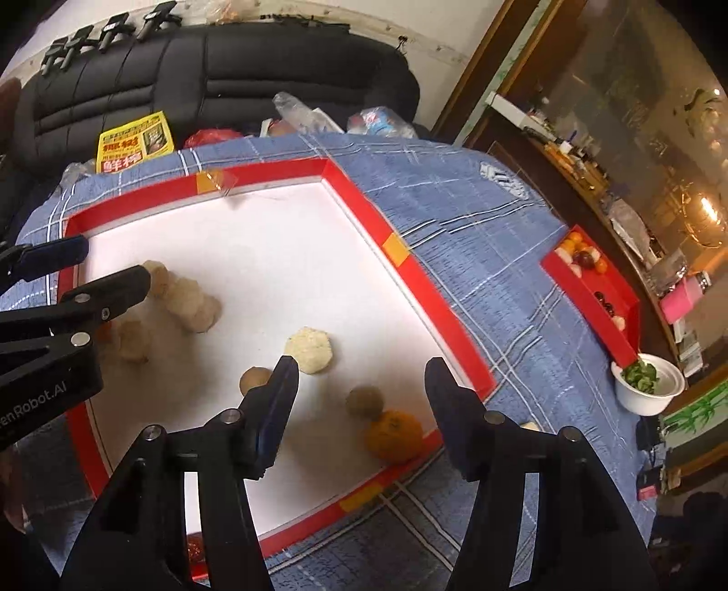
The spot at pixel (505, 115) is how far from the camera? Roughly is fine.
73 cm.
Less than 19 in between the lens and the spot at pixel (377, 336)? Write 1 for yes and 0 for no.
1
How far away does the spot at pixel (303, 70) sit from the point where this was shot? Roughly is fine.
76 cm.
